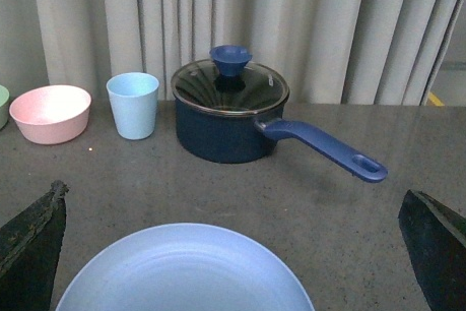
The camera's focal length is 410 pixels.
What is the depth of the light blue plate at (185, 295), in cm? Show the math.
Physical size ≈ 21.3 cm
Opposite edges: (68, 286), (302, 286)
Apparent size = 302 - 68 = 234 px
Distance = focal length * physical size / apparent size = 410 * 21.3 / 234 = 37.3 cm
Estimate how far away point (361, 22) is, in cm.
68.3
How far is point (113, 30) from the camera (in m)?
0.654
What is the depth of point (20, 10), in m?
0.675
